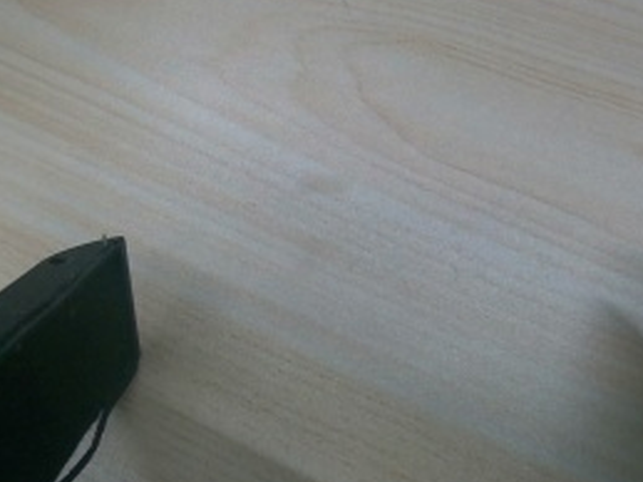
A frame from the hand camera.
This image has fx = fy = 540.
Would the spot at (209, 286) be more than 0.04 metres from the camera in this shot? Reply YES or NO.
YES
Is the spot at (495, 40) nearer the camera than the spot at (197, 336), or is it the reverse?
The spot at (197, 336), I think.
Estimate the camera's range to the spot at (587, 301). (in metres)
Estimated at 0.100 metres.
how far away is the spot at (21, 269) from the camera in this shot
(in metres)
0.107 metres or so.
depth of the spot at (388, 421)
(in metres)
Looks like 0.092 metres.
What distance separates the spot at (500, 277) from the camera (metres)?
Depth: 0.102 metres.
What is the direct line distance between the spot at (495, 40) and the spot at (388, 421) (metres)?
Roughly 0.092 metres in a straight line.
